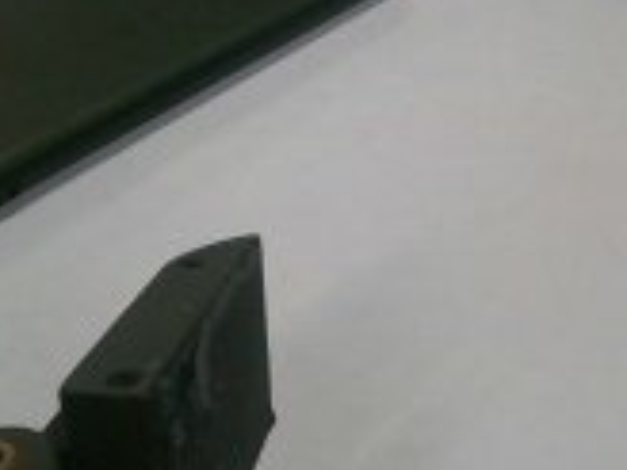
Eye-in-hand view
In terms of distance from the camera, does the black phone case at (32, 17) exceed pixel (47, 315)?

Yes.

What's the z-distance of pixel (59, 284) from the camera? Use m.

Roughly 0.179 m.

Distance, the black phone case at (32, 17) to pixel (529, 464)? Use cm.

Roughly 15.5 cm.

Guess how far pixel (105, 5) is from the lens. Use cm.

Roughly 21.6 cm.

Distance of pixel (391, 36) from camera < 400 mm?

Yes.

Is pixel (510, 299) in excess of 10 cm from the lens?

Yes.

